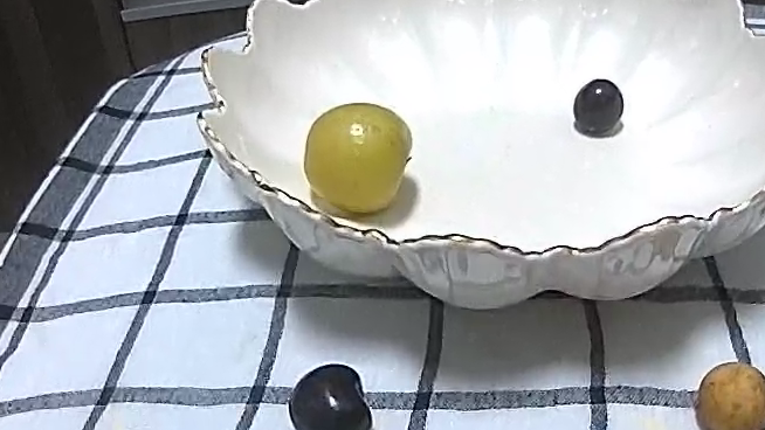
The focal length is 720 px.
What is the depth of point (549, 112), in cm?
38.0
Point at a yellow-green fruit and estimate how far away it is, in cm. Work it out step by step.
Position in the image: (357, 159)
Edge pixels: (305, 153), (407, 167)
Span in the image = sqrt((407 - 305)**2 + (167 - 153)**2) = 103 px
Physical span ~ 4.3 cm
Distance from the camera = focal length * physical span / span in the image = 720 * 4.3 / 103 = 30.1 cm
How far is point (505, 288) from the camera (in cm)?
23.4
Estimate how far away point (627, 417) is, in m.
0.24
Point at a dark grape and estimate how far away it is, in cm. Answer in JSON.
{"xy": [597, 106], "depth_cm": 35.3}
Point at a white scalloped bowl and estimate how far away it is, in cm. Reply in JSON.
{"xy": [731, 223], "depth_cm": 23.8}
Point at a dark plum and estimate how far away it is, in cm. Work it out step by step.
Position in the image: (330, 410)
Edge pixels: (294, 426), (366, 401)
Span in the image = sqrt((366 - 294)**2 + (426 - 401)**2) = 76 px
Physical span ~ 2.5 cm
Distance from the camera = focal length * physical span / span in the image = 720 * 2.5 / 76 = 23.7 cm
